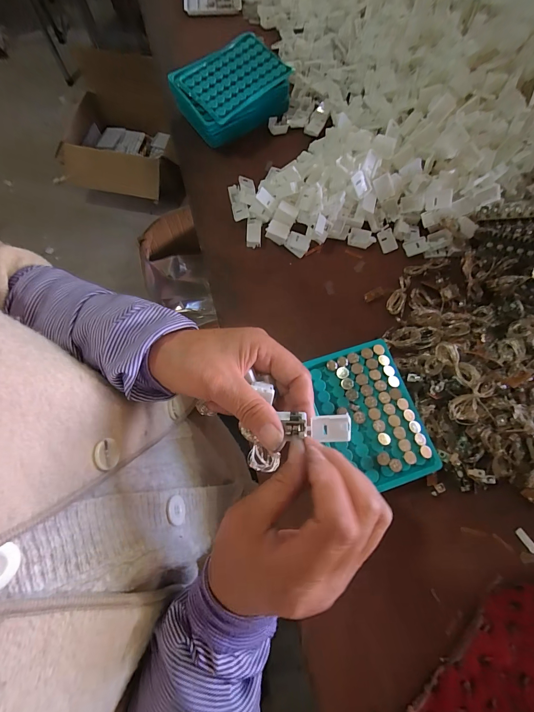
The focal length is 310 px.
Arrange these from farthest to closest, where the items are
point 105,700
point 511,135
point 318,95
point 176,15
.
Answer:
point 176,15
point 318,95
point 511,135
point 105,700

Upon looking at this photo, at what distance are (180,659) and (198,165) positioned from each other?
0.523 m

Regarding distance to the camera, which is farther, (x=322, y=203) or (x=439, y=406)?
(x=322, y=203)

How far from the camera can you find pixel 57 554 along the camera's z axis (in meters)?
0.183

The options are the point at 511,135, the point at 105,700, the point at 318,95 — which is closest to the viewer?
the point at 105,700

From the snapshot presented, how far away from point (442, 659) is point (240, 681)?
184 mm

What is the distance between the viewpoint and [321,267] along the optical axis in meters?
0.382

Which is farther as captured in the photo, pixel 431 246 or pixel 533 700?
pixel 431 246

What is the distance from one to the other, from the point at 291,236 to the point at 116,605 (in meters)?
0.377

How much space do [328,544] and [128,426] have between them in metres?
0.181

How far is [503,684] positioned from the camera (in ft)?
0.841

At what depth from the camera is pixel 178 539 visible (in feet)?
0.858

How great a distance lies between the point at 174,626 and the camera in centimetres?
20.8

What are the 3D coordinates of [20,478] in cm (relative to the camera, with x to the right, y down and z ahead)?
(-13.8, 6.8, 17.2)

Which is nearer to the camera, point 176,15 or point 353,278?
point 353,278

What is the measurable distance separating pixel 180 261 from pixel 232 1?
2.012 feet

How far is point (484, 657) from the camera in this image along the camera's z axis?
26.1 cm

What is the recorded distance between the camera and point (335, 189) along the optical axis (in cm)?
37.8

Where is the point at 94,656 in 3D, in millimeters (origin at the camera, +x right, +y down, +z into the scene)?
(-97, 170, 175)

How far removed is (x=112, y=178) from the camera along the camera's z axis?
4.033 ft

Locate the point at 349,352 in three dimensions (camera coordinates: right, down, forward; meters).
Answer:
(0.084, -0.003, 0.313)

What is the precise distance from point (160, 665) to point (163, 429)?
168 mm

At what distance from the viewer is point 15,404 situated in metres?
0.182
